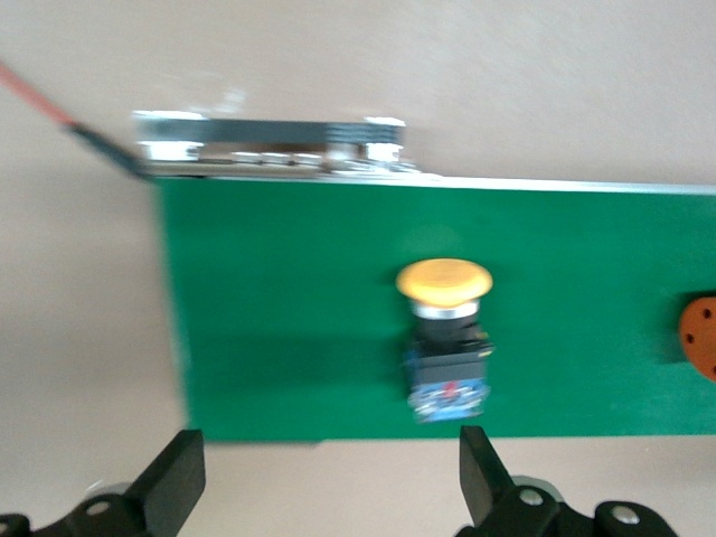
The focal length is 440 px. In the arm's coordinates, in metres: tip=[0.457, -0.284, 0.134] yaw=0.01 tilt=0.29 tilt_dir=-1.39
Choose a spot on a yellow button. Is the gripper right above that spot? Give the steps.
Yellow button: pixel (446, 280)
Where the gripper would land: (334, 344)
Offset right in the image ≈ 0.054 m
Offset up in the image ≈ 0.039 m
Image right, in the arm's axes = (cos(yaw), sin(yaw)) = (cos(0.01), sin(0.01)) = (1.000, 0.010)
Image up, in the arm's axes = (-sin(yaw), cos(yaw)) = (-0.010, 1.000)
Move = offset right * image right + offset up * image up = 0.054 * (1.000, 0.010) + 0.039 * (-0.010, 1.000) = (0.054, 0.040) m
New position = tip + move = (0.457, -0.284) + (0.054, 0.040) = (0.511, -0.244) m
Length of the move = sqrt(0.054^2 + 0.040^2) = 0.067 m
Lined up (within 0.02 m)? 0.067 >= 0.02, so no
